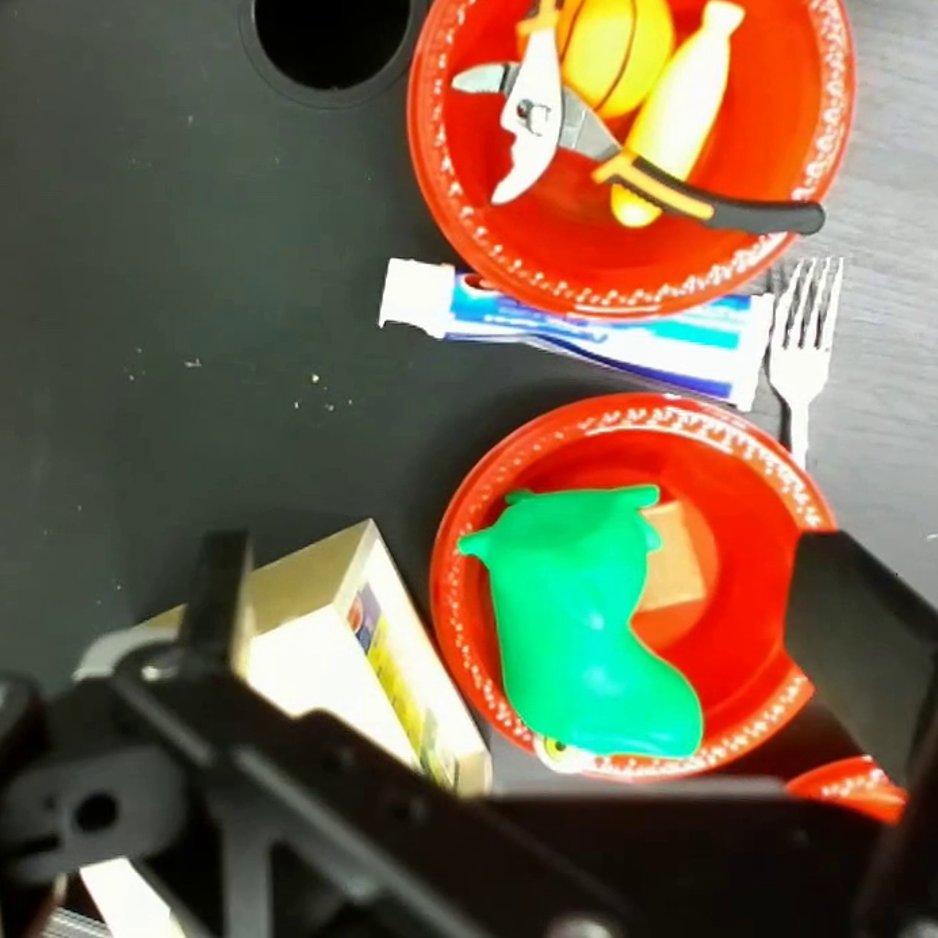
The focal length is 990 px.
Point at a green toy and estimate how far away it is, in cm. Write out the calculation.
Position in the image: (571, 628)
Endpoints: (553, 493), (603, 755)
Size in the image = √((603 − 553)² + (755 − 493)²) = 267 px
True size ≈ 10.7 cm
Distance = focal length × true size / size in the image = 990 × 10.7 / 267 = 39.7 cm
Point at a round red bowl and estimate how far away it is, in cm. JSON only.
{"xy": [762, 71], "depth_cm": 41.1}
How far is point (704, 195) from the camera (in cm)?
38.8
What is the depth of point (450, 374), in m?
0.470
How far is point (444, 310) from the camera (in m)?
0.445
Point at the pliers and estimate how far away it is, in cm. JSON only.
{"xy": [533, 110], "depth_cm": 40.0}
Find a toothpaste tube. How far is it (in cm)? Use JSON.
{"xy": [605, 329], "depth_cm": 43.3}
